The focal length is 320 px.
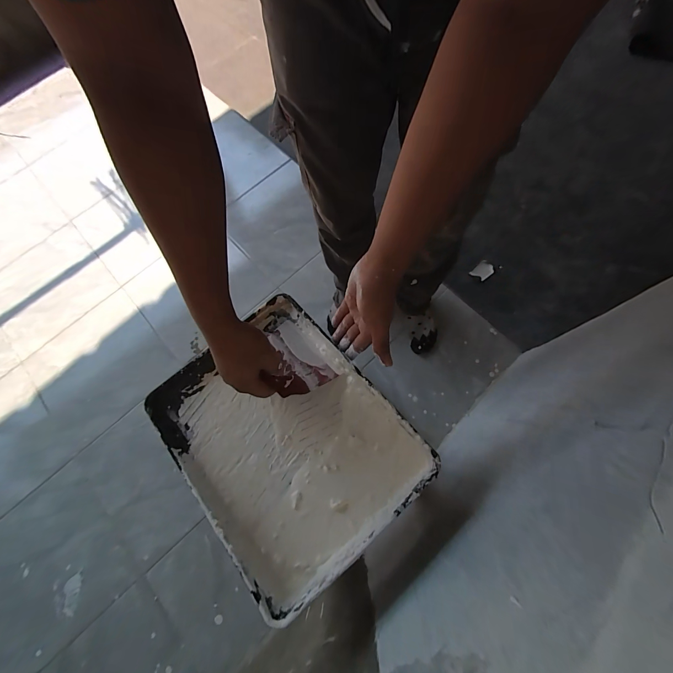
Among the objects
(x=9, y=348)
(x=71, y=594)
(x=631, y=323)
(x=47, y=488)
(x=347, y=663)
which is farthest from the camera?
(x=9, y=348)

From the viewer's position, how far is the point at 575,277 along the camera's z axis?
1103 mm

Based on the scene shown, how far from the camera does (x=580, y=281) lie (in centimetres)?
109.5

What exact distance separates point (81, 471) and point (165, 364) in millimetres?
368

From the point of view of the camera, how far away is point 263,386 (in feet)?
1.444

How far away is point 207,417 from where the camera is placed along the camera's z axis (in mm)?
489

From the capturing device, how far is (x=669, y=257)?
1113mm

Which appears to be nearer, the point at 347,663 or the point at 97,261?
the point at 347,663

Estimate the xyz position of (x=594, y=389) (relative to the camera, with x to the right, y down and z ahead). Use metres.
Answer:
(0.343, 0.070, 0.425)

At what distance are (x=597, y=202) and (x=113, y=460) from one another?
1.837m

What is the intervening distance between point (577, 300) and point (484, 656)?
3.730 feet

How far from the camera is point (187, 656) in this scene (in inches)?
29.63

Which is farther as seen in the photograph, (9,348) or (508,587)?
(9,348)

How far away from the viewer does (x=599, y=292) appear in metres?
1.059

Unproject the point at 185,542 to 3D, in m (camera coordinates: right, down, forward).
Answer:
(-0.399, 0.543, 0.844)

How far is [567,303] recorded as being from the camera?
1.066 metres

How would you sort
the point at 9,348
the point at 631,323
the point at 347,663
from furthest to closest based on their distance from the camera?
1. the point at 9,348
2. the point at 631,323
3. the point at 347,663

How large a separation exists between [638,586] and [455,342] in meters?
0.840

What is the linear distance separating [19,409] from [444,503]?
126.3 centimetres

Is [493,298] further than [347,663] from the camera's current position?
Yes

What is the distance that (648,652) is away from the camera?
0.155m

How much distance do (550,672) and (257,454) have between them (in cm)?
37.8

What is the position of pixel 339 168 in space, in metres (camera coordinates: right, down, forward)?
(0.005, -0.287, 0.547)
